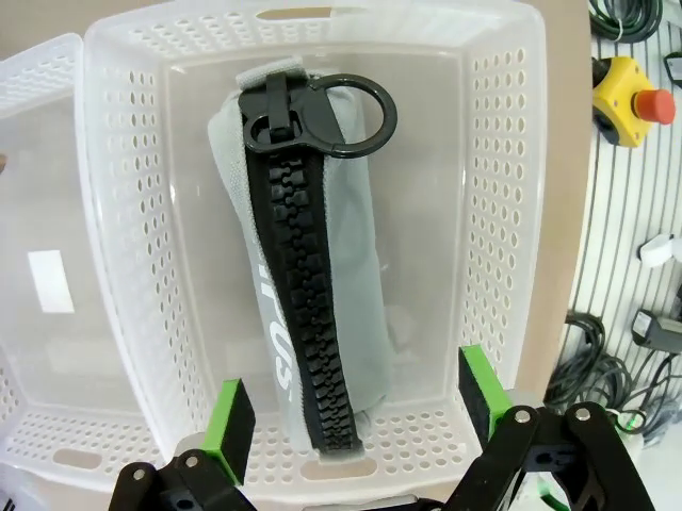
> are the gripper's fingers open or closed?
open, spread wide apart
> Are the camera and the basket @ x=501, y=212 separated by more than 81 millimeters?
Yes.
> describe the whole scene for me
a two-fingered gripper with green and black tips is held over a white plastic basket that has a grey fabric pouch with an oversized black zipper in it. another white basket sits to the left. off to the right there are black cables and a yellow box with a red button on a striped surface.
> Which one is closer to the lens, the grey pouch @ x=353, y=266 or the surface at x=331, y=325, in this image?
surface at x=331, y=325
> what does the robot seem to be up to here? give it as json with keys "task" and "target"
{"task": "reaching into a basket, probably to pick up or place an item", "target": "grey pouch with a big black zipper"}
> Guess how far the black zipper @ x=296, y=277 is from the lens. Report lengths in millimeters.
145
